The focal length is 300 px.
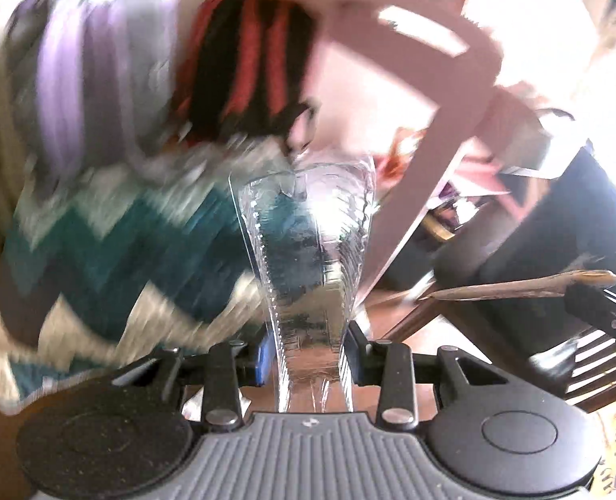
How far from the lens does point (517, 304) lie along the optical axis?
0.369 metres

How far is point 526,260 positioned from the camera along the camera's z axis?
344mm

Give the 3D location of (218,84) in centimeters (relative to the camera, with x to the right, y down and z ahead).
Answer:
(-18.0, -33.7, 51.8)

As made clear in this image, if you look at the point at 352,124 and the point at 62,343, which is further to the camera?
the point at 352,124

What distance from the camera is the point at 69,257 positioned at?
14.13 inches

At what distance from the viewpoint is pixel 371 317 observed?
917 mm

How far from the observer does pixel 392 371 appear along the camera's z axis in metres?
0.079

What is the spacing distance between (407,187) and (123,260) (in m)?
0.444

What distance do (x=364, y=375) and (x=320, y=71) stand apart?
714mm

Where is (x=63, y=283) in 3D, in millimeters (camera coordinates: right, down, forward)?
(-362, 46, 330)

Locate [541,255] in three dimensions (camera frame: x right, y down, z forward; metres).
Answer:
(0.322, 0.004, 0.319)

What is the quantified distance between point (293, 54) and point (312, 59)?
5.0 centimetres

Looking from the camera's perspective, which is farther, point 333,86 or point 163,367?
point 333,86

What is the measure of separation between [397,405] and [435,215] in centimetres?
82.5

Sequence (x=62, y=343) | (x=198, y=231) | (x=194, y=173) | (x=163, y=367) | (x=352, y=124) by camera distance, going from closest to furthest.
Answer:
(x=163, y=367)
(x=62, y=343)
(x=198, y=231)
(x=194, y=173)
(x=352, y=124)

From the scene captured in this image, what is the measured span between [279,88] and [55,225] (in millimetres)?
524

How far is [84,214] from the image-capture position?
0.418 meters

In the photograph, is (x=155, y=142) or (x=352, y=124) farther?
(x=352, y=124)

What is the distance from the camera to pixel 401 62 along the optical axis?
0.403 metres

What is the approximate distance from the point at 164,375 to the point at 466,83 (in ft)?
1.342

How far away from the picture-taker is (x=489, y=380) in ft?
0.224

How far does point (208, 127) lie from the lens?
1.835ft

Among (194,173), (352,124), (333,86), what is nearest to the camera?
(194,173)
